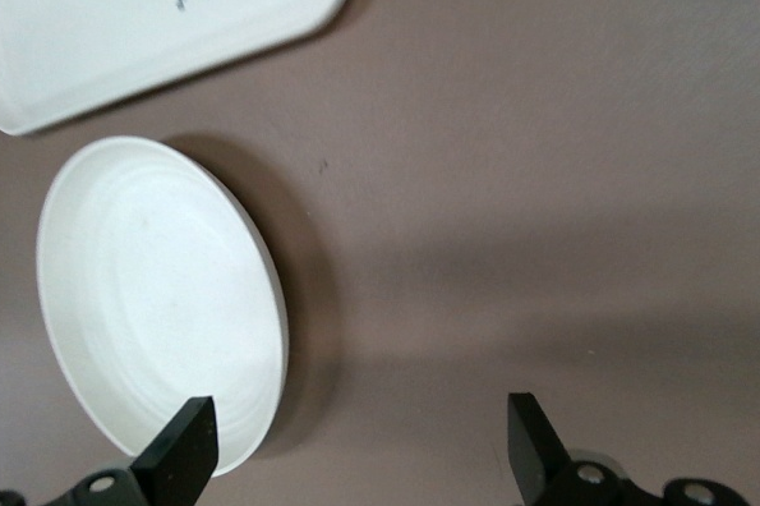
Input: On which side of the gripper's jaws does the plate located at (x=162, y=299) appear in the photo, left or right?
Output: left
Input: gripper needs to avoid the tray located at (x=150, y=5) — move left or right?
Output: right
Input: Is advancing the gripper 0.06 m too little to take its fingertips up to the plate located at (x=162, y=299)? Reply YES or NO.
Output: YES
